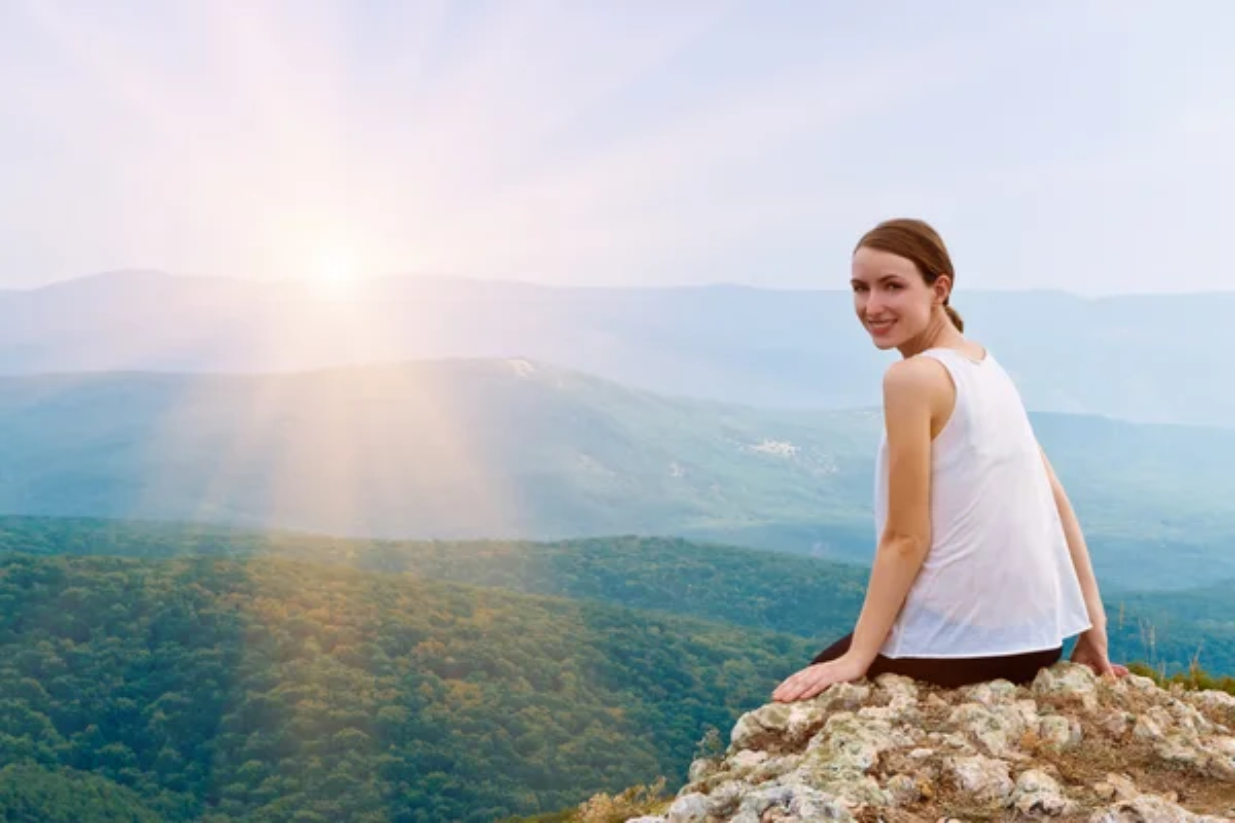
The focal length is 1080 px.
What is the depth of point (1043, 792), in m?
4.246
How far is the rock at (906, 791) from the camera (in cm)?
436.3
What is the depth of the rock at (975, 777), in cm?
444.5
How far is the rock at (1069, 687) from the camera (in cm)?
527.0
